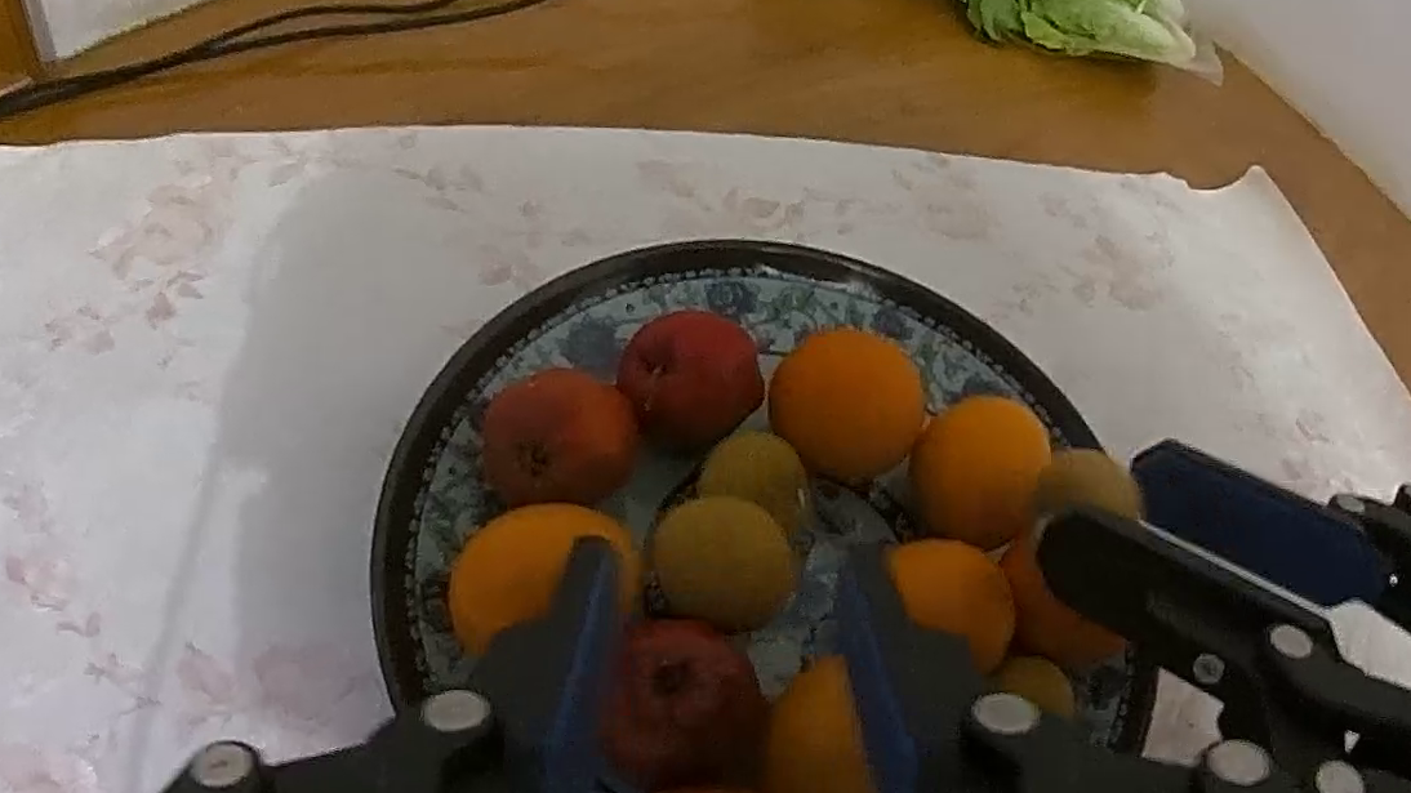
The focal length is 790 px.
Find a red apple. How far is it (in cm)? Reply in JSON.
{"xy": [686, 370], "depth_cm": 16.6}
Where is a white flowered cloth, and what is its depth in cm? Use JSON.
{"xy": [84, 551], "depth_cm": 13.5}
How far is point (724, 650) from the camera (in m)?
0.128
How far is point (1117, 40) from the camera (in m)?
0.394
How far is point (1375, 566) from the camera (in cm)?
10.4
